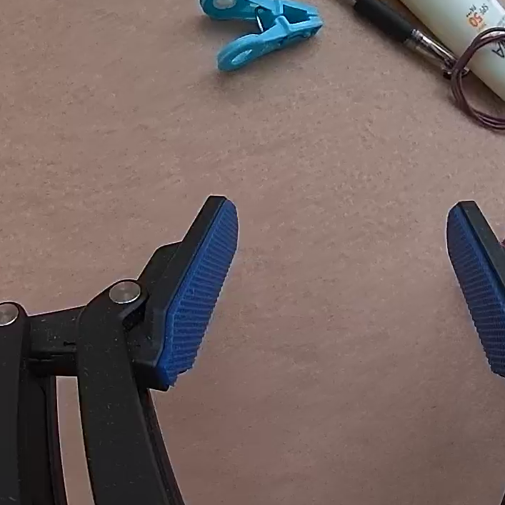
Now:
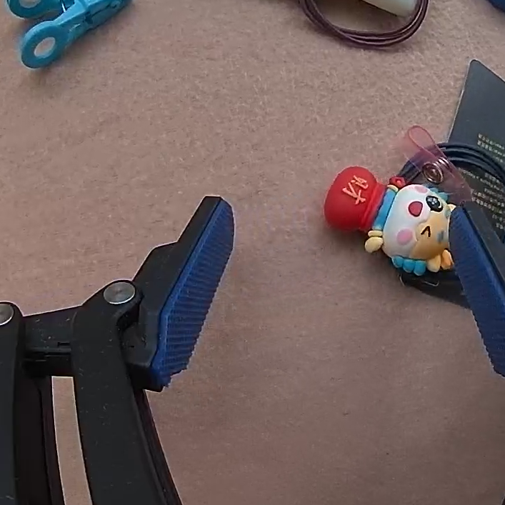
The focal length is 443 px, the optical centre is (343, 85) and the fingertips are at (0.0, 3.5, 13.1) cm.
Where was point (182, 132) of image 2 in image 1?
[352, 164]
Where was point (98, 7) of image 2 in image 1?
[294, 34]
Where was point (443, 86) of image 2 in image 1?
out of view
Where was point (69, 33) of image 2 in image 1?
[263, 49]
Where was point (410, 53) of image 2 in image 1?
out of view
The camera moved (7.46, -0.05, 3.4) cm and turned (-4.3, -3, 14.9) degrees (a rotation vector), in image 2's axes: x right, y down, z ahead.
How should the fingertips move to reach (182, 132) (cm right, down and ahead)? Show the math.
In image 1: (352, 164)
Lens distortion: small
Corrected for the turn = (352, 164) rotated by (4.3, 3, -14.9) degrees = (390, 123)
Shift in x = 390 - 182 = 208 px
Pixels from centre = 390 - 343 = 47 px
Depth = (focal length × move right - pixels from centre × move ahead) / shift = (443 × 7.46 - 47 × 3.4) / 208 = (3304.78 - 159.8) / 208 = 3144.98 / 208 = 15.1 cm
Right of the camera ≈ -5.8 cm
Down from the camera ≈ 1.7 cm
Offset = (right, down, depth) - fingertips = (-5.8, 1.7, 15.1) - (0.0, 3.5, 13.1) = (-5.8, -1.8, 2.0) cm
Between the fingers? no
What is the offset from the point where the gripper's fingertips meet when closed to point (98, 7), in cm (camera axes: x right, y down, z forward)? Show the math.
In image 1: (294, 34)
Lens distortion: too large to triangulate
Depth ≈ 14.5 cm
Right of the camera ≈ -9.1 cm
Down from the camera ≈ -2.9 cm
Offset = (right, down, depth) - fingertips = (-9.1, -2.9, 14.5) - (0.0, 3.5, 13.1) = (-9.1, -6.4, 1.4) cm
Between the fingers? no
